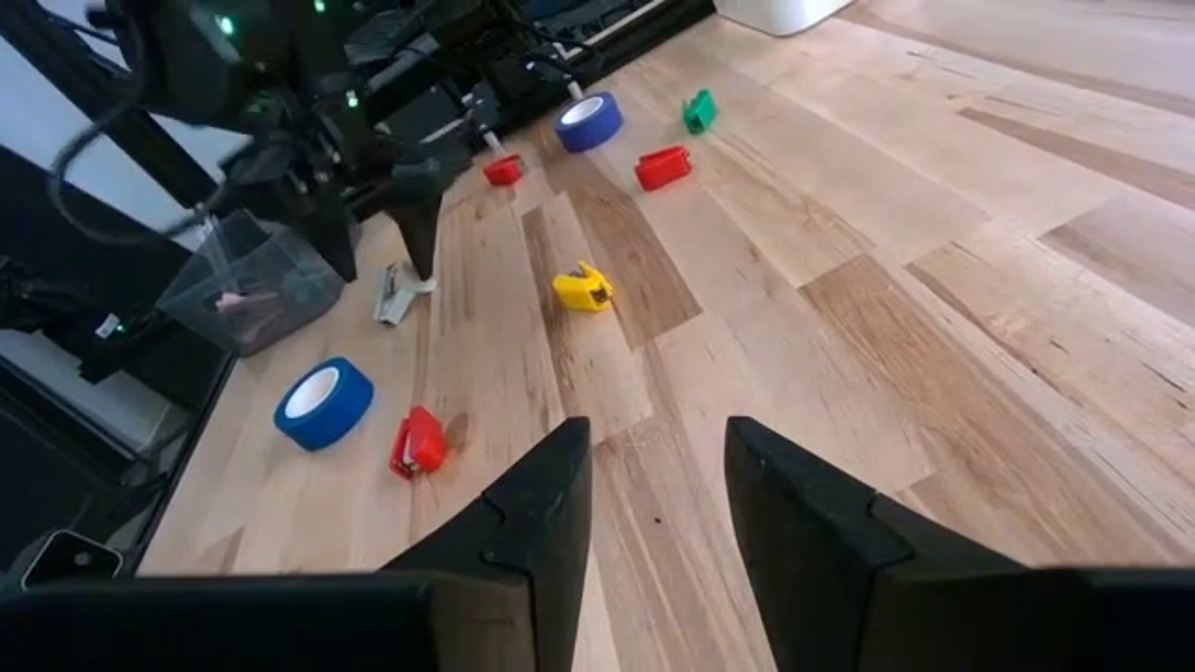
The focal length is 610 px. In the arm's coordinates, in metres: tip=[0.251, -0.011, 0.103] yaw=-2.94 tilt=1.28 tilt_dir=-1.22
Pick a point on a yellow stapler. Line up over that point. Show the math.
Yellow stapler: at (583, 288)
Spot straight below the gripper: below the picture
Error right in the picture ≈ -0.078 m
Error up in the picture ≈ 0.221 m
Picture right, in the arm's axes = (cos(yaw), sin(yaw)) = (cos(-2.94), sin(-2.94)) = (-0.980, -0.200)
Picture up, in the arm's axes = (-sin(yaw), cos(yaw)) = (0.200, -0.980)
Move = error right × picture right + error up × picture up = -0.078 × (-0.980, -0.200) + 0.221 × (0.200, -0.980) = (0.121, -0.201) m
Goal = tip + move = (0.251, -0.011) + (0.121, -0.201) = (0.372, -0.212) m
Length of the move = √(0.121² + (-0.201)²) = 0.235 m
Lined up before moving (within 0.02 m)? 0.235 ≥ 0.02, so no
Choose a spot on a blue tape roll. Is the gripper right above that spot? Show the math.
Blue tape roll: at (325, 400)
Spot straight below the gripper: below the picture
Error right in the picture ≈ -0.260 m
Error up in the picture ≈ 0.200 m
Picture right, in the arm's axes = (cos(yaw), sin(yaw)) = (cos(-2.94), sin(-2.94)) = (-0.980, -0.200)
Picture up, in the arm's axes = (-sin(yaw), cos(yaw)) = (0.200, -0.980)
Move = error right × picture right + error up × picture up = -0.260 × (-0.980, -0.200) + 0.200 × (0.200, -0.980) = (0.295, -0.144) m
Goal = tip + move = (0.251, -0.011) + (0.295, -0.144) = (0.546, -0.155) m
Length of the move = √(0.295² + (-0.144)²) = 0.328 m
Lined up (within 0.02 m)? 0.328 ≥ 0.02, so no
